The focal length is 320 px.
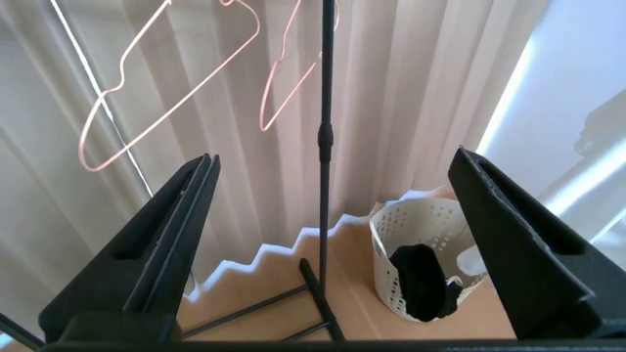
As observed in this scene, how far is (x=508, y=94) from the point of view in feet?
4.33

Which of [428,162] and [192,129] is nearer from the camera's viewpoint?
[192,129]

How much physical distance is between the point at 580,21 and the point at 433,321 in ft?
3.71

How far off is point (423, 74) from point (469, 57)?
7.36 inches

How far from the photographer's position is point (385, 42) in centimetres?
94.2

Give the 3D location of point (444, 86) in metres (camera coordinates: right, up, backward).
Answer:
(0.489, 0.326, -1.167)

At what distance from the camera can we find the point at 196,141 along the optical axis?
88.5 cm

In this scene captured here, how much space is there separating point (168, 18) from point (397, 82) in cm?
71.1

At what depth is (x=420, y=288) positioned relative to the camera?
939mm

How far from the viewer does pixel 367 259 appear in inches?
54.59

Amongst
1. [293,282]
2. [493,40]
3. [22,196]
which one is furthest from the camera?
[293,282]

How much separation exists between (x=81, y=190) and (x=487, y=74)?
1.40 metres

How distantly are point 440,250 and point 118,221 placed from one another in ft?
3.88

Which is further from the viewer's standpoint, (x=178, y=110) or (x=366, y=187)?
(x=366, y=187)

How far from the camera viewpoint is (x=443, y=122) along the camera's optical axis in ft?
4.30

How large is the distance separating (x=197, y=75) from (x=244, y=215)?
21.66 inches

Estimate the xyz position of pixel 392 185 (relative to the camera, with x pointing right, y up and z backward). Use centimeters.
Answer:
(37.9, -4.3, -147.9)

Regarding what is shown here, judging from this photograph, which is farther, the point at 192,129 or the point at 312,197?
the point at 312,197

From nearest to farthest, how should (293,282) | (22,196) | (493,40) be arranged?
(22,196)
(493,40)
(293,282)

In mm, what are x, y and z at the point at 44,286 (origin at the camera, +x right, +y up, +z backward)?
(-863, -362, -1035)

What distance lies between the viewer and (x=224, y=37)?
761 mm

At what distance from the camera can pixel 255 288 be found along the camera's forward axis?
1.29m

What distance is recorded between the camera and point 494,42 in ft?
3.66
